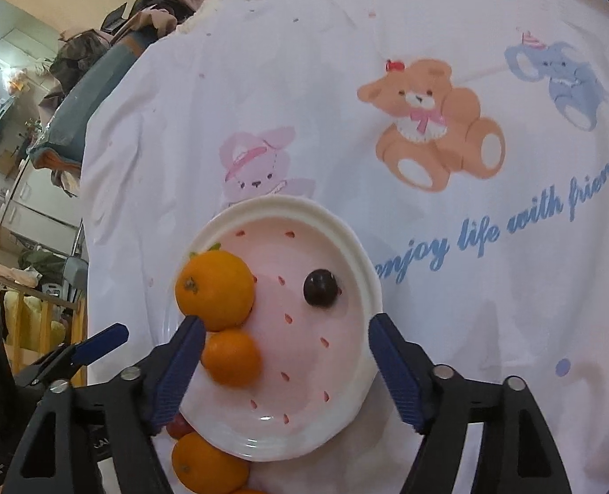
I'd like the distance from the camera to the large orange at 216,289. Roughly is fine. about 0.18 m
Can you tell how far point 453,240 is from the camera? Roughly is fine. about 0.15 m
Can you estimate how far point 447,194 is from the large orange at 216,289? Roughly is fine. about 0.17 m
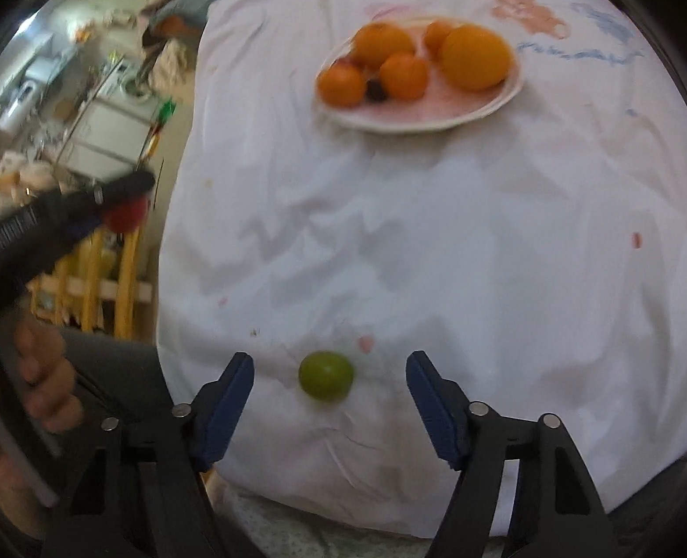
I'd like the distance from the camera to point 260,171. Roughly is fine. about 0.23 m
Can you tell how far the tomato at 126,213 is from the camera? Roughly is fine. about 0.11 m
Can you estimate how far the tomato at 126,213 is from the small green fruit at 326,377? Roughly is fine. about 0.15 m
